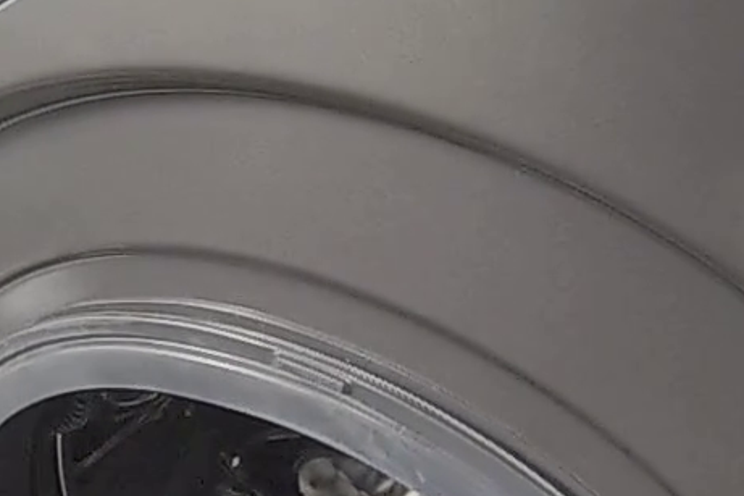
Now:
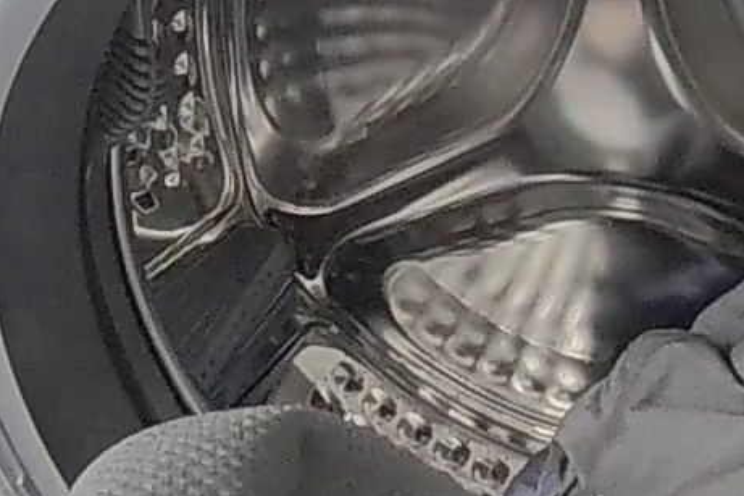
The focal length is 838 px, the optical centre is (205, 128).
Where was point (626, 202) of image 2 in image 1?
hidden
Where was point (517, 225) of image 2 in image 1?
hidden
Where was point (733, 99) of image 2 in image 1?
hidden
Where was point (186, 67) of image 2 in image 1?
hidden
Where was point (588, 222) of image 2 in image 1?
hidden
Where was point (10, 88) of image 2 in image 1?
out of view
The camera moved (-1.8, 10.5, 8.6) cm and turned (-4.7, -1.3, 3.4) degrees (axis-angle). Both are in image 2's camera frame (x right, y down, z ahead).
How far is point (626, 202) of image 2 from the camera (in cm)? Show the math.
In image 1: hidden, so can't triangulate
Depth by eye ~ 40.5 cm
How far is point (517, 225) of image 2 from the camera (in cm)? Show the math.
In image 1: hidden, so can't triangulate
Depth by eye ~ 45.5 cm
